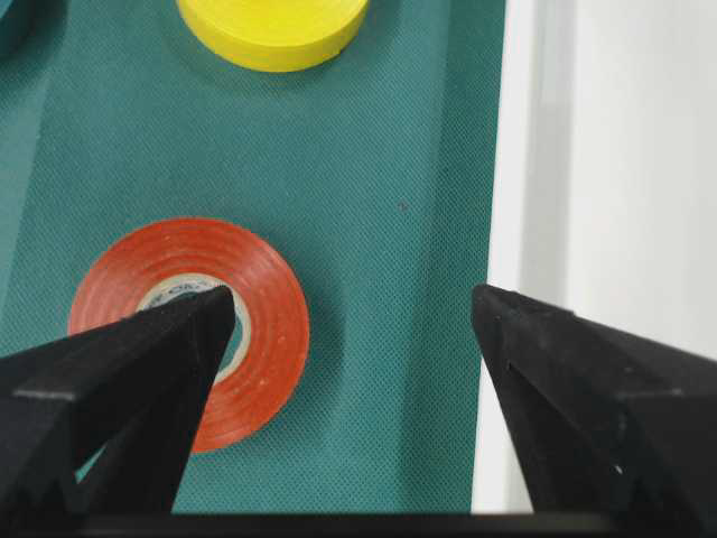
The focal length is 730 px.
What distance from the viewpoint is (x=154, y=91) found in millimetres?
262

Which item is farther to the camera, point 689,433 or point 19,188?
point 19,188

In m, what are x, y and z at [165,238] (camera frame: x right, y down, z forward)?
(-0.060, -0.013, 0.232)

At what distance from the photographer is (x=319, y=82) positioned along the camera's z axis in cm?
27.1

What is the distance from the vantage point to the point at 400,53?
0.278 m

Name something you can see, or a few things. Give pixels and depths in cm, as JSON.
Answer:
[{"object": "red roll", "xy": [269, 326], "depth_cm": 23.1}]

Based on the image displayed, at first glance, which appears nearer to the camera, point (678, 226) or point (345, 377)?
point (345, 377)

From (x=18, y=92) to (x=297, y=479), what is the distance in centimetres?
16.5

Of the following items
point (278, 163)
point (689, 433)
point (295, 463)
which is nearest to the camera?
point (689, 433)

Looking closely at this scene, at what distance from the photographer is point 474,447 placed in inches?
9.83

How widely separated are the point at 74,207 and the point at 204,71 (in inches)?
2.68

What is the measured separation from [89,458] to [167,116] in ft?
0.625

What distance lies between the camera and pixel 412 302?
0.846ft

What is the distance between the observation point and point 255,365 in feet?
0.749

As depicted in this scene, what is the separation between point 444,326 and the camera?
258 mm

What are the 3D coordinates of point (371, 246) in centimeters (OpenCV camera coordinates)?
(0.6, -1.2, 26.0)

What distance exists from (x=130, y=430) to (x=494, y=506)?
0.118 metres

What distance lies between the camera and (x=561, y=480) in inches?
4.65
